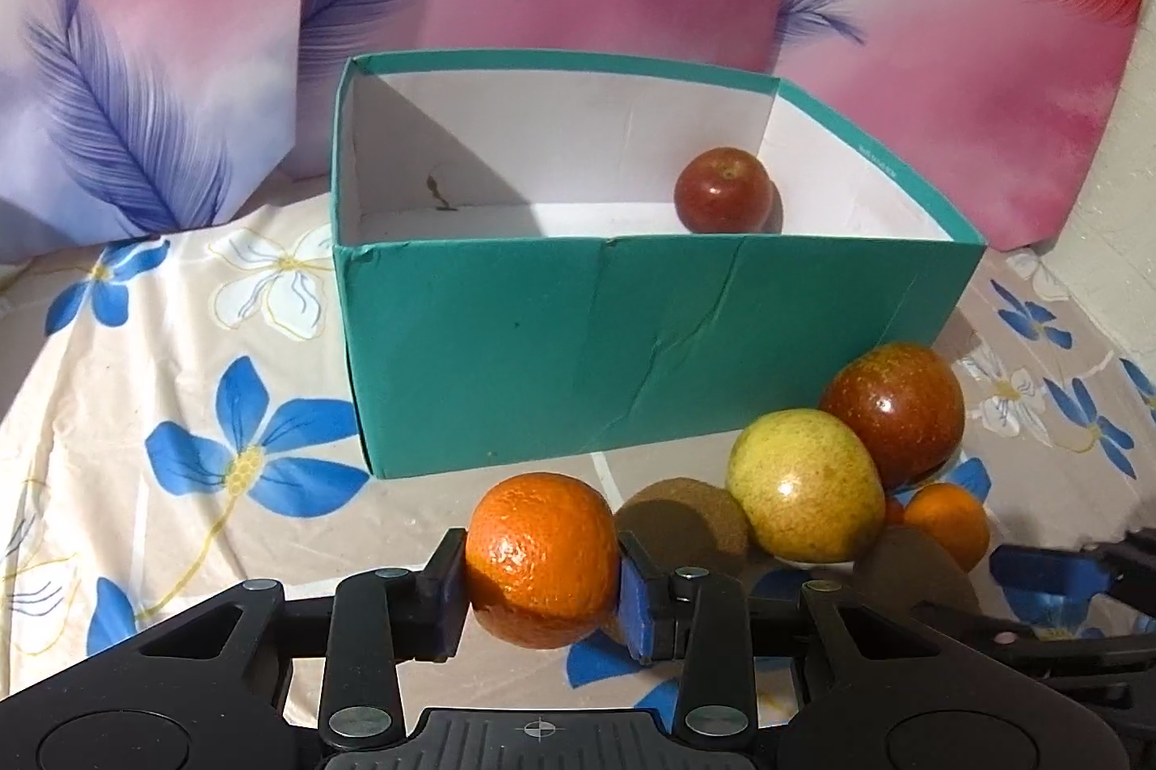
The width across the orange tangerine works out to 3.2 cm.
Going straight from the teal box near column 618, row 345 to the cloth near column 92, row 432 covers 24.3 cm.
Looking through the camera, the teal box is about 20.8 cm away.
